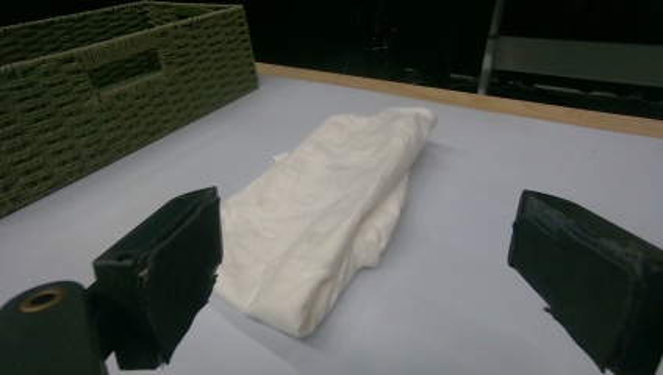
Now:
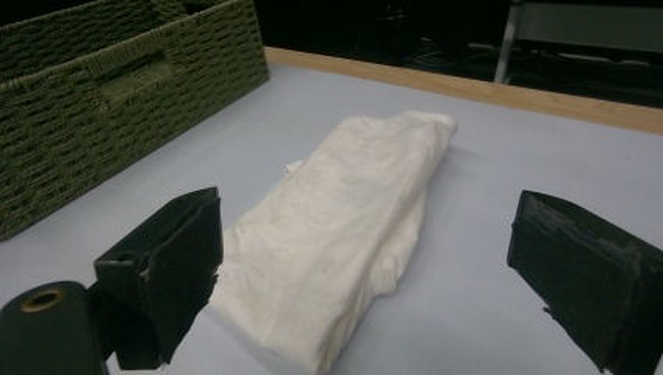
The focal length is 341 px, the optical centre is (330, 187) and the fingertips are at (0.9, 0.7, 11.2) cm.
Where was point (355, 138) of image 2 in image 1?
[340, 132]
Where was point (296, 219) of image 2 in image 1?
[282, 202]
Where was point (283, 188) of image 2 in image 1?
[270, 175]
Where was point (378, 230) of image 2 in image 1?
[361, 203]
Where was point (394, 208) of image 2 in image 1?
[377, 185]
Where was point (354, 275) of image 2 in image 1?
[337, 242]
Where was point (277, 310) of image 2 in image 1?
[261, 279]
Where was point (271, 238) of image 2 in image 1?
[256, 218]
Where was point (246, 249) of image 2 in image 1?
[231, 228]
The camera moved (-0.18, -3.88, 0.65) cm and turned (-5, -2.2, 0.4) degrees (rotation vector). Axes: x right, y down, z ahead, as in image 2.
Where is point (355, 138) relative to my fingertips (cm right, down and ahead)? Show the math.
Same point in image 1: (340, 132)
Lens distortion: small
Without the rotation = (340, 132) rotated by (5, 2.2, -0.4) degrees = (353, 101)
Shift in y = 101 - 138 = -37 px
Pixels from centre = 101 - 187 = -86 px
Depth = (focal length * move down - pixels from centre * move ahead) / shift = (341 * (-3.88) - (-86) * 0.65) / (-37) = (-1323.08 - (-55.9)) / (-37) = -1267.18 / (-37) = 34.2 cm
Right of the camera = (x - centre x) * depth / focal length = (355 - 330) * 34.2 / 341 = 2.5 cm
Down from the camera = (y - centre y) * depth / focal length = (138 - 187) * 34.2 / 341 = -4.9 cm
Offset = (right, down, depth) - fingertips = (2.5, -4.9, 34.2) - (0.9, 0.7, 11.2) = (1.6, -5.6, 23.0) cm
Between the fingers? no
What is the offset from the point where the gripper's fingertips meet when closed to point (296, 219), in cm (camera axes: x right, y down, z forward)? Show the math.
Same point in image 1: (282, 202)
Lens distortion: small
Without the rotation = (282, 202) rotated by (5, 2.2, -0.4) degrees = (295, 173)
Shift in y = 173 - 219 = -46 px
Pixels from centre = 173 - 187 = -14 px
Depth = (focal length * move down - pixels from centre * move ahead) / shift = (341 * (-3.88) - (-14) * 0.65) / (-46) = (-1323.08 - (-9.1)) / (-46) = -1313.98 / (-46) = 28.6 cm
Right of the camera = (x - centre x) * depth / focal length = (296 - 330) * 28.6 / 341 = -2.9 cm
Down from the camera = (y - centre y) * depth / focal length = (219 - 187) * 28.6 / 341 = 2.7 cm
Offset = (right, down, depth) - fingertips = (-2.9, 2.7, 28.6) - (0.9, 0.7, 11.2) = (-3.8, 2.0, 17.4) cm
Between the fingers? no
